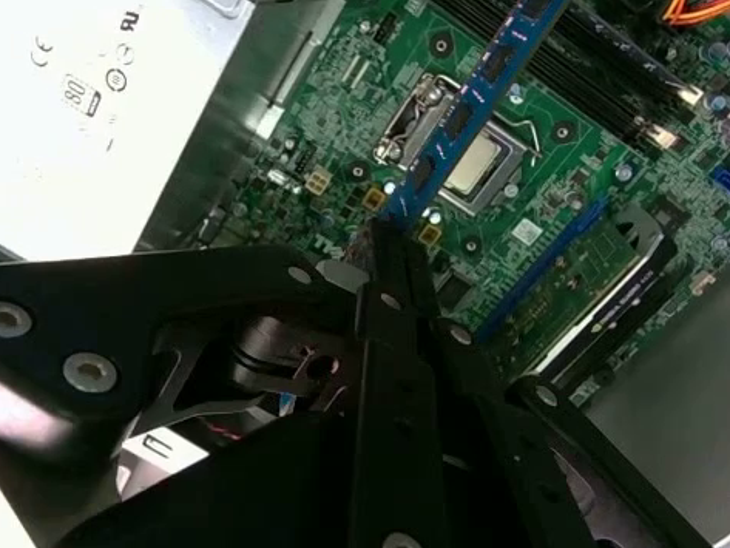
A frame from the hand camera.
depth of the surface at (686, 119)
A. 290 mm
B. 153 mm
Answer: A
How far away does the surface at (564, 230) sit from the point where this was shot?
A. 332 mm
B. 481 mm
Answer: A
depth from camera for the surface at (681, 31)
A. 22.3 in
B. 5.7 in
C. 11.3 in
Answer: C
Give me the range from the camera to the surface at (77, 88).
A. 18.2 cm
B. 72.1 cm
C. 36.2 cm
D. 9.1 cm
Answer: A
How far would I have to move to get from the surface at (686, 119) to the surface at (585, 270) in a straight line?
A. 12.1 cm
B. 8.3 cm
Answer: B
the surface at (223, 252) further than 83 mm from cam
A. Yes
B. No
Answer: A
